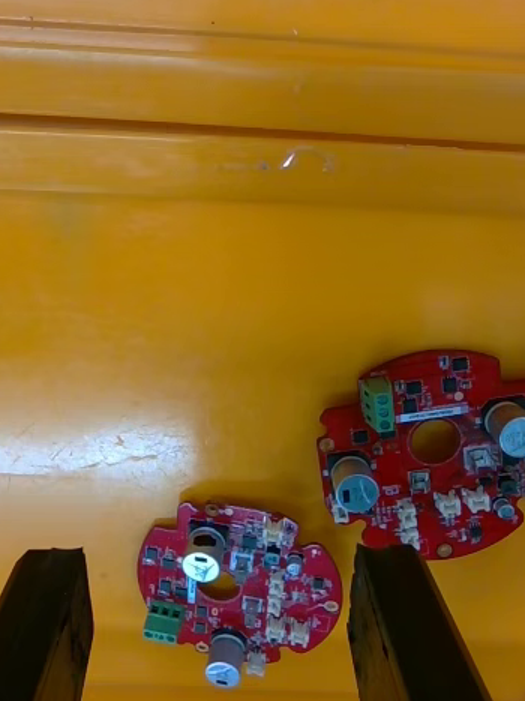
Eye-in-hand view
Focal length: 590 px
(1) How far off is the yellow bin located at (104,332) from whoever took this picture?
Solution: 21.7 cm.
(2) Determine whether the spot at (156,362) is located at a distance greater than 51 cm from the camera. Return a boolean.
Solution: False
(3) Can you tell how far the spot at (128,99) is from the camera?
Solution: 12.1 cm.
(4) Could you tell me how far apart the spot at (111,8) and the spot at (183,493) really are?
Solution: 18.6 cm.
